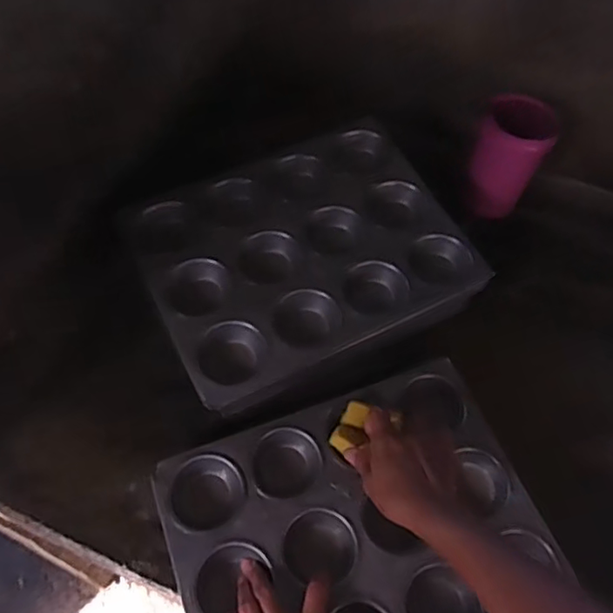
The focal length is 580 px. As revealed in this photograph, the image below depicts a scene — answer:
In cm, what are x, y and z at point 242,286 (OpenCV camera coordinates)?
(-6.8, -2.1, 61.2)

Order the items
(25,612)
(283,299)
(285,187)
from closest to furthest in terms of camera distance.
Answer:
(283,299), (285,187), (25,612)

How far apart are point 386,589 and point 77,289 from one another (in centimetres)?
43.6

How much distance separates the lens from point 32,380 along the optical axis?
58.8 centimetres

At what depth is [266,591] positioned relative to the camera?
0.494 meters

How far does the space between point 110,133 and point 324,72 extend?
1.148 ft

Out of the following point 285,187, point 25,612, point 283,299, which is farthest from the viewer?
point 25,612

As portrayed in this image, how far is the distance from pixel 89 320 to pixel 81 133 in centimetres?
19.7

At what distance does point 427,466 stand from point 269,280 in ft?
0.820

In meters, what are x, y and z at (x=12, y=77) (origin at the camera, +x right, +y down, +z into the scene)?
(-0.239, -0.186, 0.468)

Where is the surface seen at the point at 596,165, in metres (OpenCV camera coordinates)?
(0.401, -0.194, 0.796)

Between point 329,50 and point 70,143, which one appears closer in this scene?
point 70,143

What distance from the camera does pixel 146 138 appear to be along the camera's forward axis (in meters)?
0.683

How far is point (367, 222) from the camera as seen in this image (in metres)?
0.646

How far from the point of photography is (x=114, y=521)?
22.36 inches

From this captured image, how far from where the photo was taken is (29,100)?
0.500 meters

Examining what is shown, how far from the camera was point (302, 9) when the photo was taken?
30.75 inches

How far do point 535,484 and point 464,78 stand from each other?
1.724 feet

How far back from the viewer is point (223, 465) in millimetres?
563

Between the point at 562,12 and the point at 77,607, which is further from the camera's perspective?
the point at 77,607

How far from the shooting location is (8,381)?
57.3 cm

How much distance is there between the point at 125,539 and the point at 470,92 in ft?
2.210

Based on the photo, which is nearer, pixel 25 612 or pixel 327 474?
pixel 327 474
